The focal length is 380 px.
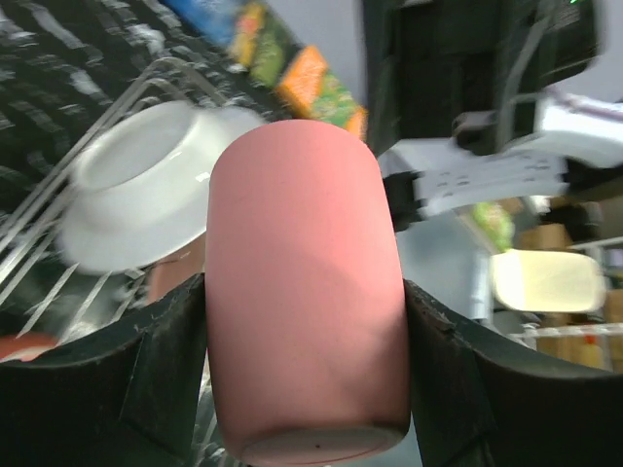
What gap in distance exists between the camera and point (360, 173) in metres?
0.136

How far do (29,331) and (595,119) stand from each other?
1.964 ft

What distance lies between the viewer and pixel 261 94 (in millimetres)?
621

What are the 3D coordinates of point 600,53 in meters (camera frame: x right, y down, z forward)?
(0.206, -0.132, 0.269)

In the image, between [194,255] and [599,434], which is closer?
[599,434]

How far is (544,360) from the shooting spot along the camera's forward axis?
0.073m

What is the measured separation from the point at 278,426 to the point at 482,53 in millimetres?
226

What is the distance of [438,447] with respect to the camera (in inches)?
4.00

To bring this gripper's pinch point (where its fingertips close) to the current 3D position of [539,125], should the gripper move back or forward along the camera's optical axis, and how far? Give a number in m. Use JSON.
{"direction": "forward", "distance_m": 0.074}

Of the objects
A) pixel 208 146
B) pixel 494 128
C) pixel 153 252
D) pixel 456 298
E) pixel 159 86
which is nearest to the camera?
pixel 494 128

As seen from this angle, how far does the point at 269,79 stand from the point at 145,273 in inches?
15.09

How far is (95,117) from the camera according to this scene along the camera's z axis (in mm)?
431

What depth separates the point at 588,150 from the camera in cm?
42.3

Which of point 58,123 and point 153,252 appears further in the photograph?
point 58,123

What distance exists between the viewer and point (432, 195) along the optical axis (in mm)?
573

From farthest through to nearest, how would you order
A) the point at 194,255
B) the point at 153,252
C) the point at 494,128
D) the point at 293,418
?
the point at 194,255 → the point at 153,252 → the point at 494,128 → the point at 293,418

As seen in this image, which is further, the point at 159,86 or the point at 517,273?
the point at 517,273

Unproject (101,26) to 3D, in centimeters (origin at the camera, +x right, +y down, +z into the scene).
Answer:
(-25.9, -25.9, 46.1)

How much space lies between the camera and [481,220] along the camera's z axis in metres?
0.989

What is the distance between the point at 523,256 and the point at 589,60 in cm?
216.6

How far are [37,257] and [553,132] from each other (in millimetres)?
532

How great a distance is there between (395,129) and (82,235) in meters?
0.263

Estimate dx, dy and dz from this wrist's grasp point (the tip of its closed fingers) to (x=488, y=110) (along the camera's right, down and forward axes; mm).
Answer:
(108, -96, 79)

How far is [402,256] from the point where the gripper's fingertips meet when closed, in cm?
66.7

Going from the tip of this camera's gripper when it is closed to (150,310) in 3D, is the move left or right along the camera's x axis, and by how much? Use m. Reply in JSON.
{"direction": "left", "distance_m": 0.043}

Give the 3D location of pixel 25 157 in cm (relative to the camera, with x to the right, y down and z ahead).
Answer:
(-28.8, -8.0, 37.6)

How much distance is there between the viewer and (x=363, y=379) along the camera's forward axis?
97 mm
